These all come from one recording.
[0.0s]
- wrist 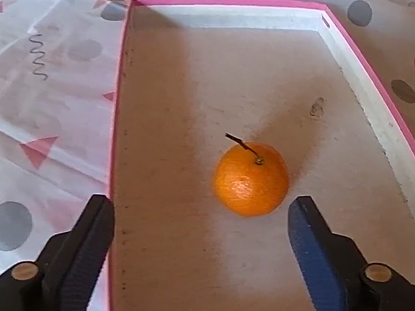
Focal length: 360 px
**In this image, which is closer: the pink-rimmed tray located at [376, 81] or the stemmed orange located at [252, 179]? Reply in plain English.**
In the comparison between the pink-rimmed tray located at [376, 81] and the stemmed orange located at [252, 179], the closer to the camera is the stemmed orange.

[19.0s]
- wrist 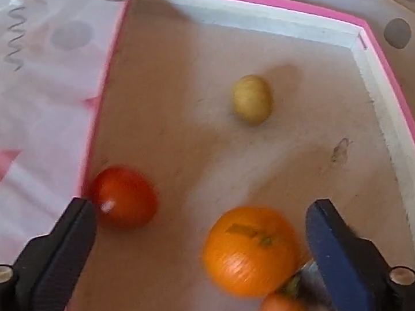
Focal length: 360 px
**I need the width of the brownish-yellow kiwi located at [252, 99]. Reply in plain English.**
The width across the brownish-yellow kiwi located at [252, 99] works out to 0.024m.

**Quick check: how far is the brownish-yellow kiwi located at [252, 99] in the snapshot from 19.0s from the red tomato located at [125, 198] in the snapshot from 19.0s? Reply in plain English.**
The brownish-yellow kiwi located at [252, 99] in the snapshot from 19.0s and the red tomato located at [125, 198] in the snapshot from 19.0s are 0.091m apart.

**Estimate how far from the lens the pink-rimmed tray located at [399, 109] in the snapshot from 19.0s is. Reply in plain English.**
As far as I can tell, the pink-rimmed tray located at [399, 109] in the snapshot from 19.0s is 0.209m from the camera.

